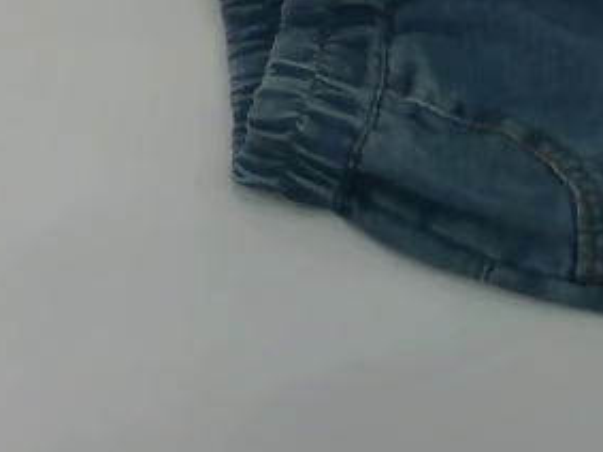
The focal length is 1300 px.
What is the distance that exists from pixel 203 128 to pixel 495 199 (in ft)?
0.381

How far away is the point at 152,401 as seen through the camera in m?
0.425

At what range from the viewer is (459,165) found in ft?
1.428

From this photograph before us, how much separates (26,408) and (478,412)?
0.144 meters

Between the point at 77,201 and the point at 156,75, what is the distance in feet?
0.199

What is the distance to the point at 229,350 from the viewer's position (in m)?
0.434

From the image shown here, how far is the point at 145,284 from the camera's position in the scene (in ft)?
1.476

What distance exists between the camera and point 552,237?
426mm

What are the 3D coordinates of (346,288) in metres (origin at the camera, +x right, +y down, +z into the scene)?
(0.015, 0.021, 0.443)

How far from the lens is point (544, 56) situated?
45.0cm

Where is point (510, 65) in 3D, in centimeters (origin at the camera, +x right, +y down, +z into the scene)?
(7.2, -5.6, 44.9)

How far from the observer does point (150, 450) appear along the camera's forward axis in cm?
41.5

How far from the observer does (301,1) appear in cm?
46.0

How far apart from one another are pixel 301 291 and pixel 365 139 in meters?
0.056

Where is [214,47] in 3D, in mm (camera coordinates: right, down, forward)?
(-32, -67, 504)

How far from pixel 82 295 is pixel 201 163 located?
65 mm

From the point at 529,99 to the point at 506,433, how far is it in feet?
0.381

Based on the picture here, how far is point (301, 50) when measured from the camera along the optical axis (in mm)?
451
